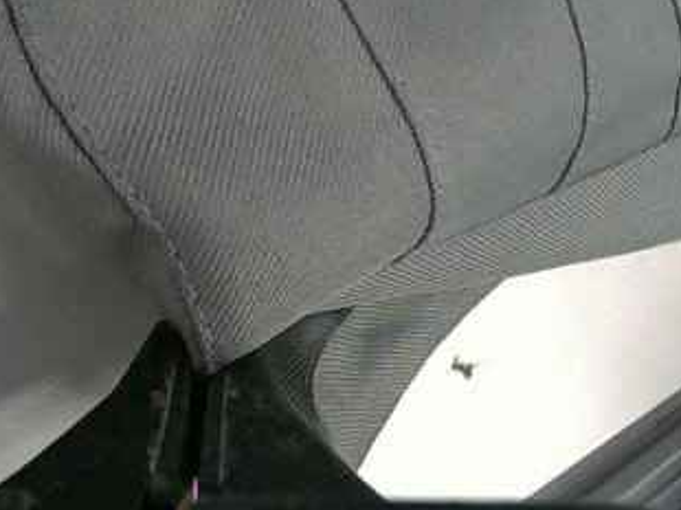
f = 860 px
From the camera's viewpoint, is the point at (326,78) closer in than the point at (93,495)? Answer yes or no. no
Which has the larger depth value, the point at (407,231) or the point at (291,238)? The point at (407,231).
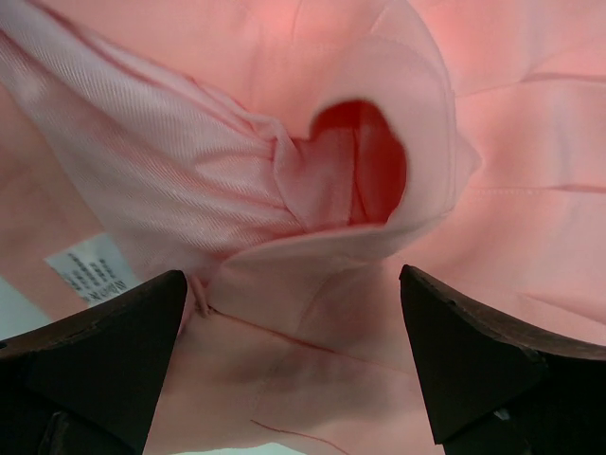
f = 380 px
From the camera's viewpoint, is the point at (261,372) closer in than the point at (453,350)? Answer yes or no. no
